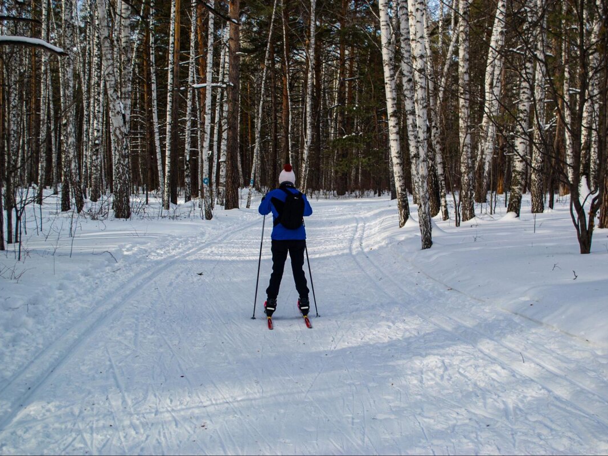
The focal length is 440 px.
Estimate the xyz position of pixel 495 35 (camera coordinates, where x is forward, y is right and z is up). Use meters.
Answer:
(12.29, 5.38, 5.40)

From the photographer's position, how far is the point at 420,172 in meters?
10.2

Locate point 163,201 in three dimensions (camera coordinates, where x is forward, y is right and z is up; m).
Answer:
(20.58, -6.54, 1.24)

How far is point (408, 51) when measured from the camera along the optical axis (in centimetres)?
1015

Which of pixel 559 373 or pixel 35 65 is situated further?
pixel 35 65

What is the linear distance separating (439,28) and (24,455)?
21.4m

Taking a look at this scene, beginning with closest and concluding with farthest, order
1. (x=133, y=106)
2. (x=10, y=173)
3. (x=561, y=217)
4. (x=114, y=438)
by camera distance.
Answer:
(x=114, y=438)
(x=10, y=173)
(x=561, y=217)
(x=133, y=106)

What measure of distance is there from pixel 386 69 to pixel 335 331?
9.02 meters

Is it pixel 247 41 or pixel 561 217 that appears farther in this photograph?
pixel 247 41

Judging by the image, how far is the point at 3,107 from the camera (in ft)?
71.4

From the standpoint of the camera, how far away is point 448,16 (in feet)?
66.7

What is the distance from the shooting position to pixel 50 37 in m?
22.9

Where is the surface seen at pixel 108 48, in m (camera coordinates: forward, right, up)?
(14.25, -6.28, 5.78)

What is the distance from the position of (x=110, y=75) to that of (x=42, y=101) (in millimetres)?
8963

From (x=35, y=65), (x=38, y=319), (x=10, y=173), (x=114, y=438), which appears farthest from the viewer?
(x=35, y=65)

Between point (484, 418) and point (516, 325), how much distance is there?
236cm

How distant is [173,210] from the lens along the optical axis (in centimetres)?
2002

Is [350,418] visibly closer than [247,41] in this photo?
Yes

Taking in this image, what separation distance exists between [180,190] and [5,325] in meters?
44.6

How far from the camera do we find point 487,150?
14376mm

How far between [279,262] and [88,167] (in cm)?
2436

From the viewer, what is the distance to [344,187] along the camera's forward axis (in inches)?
1577

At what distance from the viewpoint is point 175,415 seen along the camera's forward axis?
135 inches
